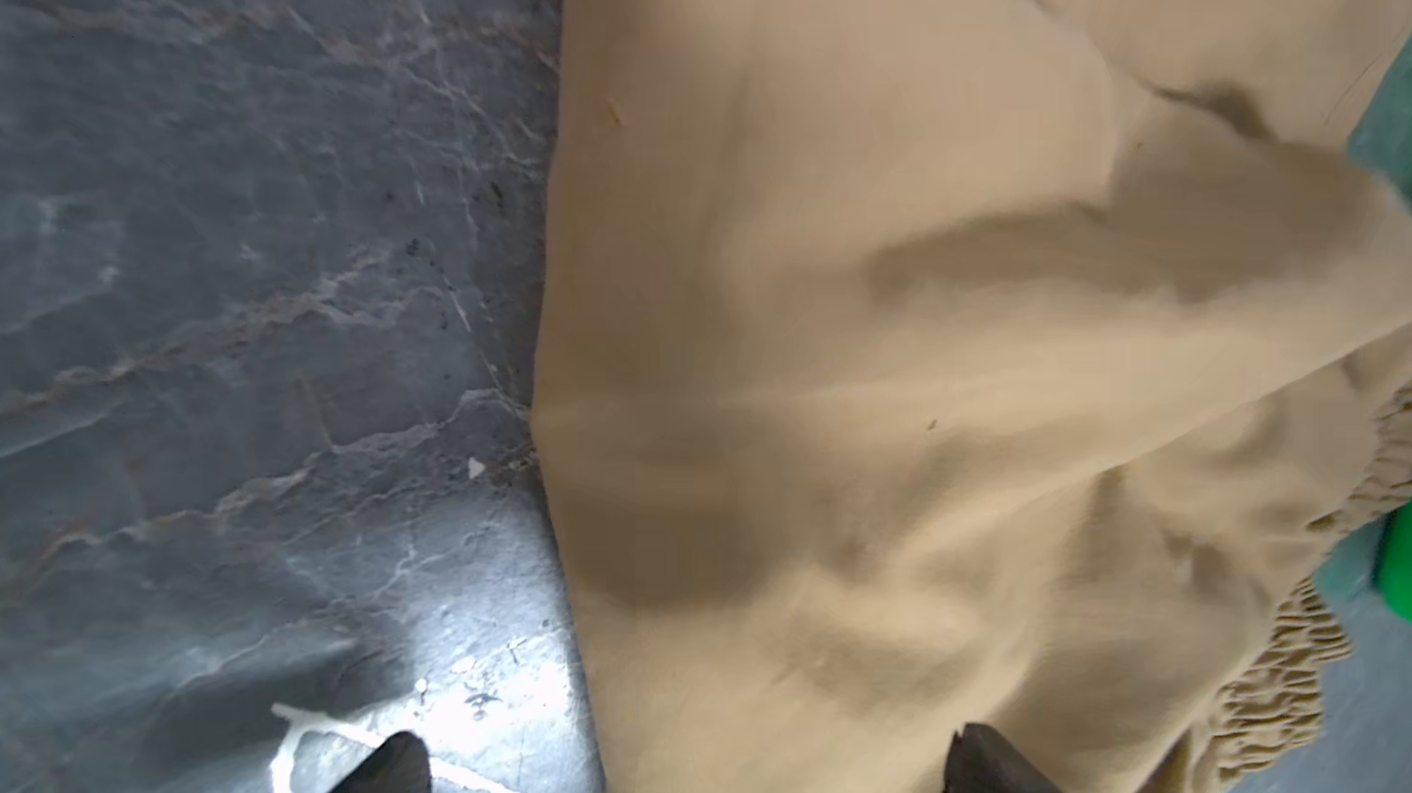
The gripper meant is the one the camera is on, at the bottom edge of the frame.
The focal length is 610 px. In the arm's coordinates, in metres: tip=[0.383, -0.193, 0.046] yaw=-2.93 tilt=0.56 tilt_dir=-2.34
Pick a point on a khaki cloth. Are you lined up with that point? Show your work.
Khaki cloth: at (981, 341)
Spot straight below the gripper: (643, 713)
Error right in the image: about 0.055 m
Error up in the image: about 0.062 m
Image right, in the arm's axes = (cos(yaw), sin(yaw)) = (cos(-2.93), sin(-2.93)) = (-0.978, -0.210)
Image up, in the arm's axes = (-sin(yaw), cos(yaw)) = (0.210, -0.978)
Move = error right * image right + error up * image up = 0.055 * (-0.978, -0.210) + 0.062 * (0.210, -0.978) = (-0.041, -0.072) m
Target = tip + move = (0.383, -0.193) + (-0.041, -0.072) = (0.342, -0.265) m
Distance to move = sqrt((-0.041)^2 + (-0.072)^2) = 0.083 m
Lined up (within 0.02 m)? 0.083 >= 0.02, so no
